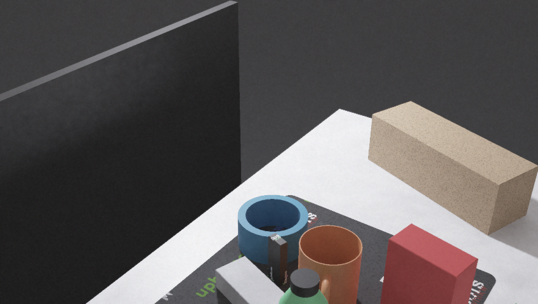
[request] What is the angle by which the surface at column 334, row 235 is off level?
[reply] 90°
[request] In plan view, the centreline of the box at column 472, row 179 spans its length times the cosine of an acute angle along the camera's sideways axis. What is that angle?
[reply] 56°
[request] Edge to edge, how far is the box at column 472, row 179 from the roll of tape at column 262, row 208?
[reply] 21.7 centimeters
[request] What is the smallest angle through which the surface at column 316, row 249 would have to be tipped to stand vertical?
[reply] 0°
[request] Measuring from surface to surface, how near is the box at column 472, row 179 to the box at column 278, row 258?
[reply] 29.9 centimeters
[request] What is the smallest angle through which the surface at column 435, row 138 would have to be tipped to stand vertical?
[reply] 90°
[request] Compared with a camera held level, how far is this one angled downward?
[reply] 31°
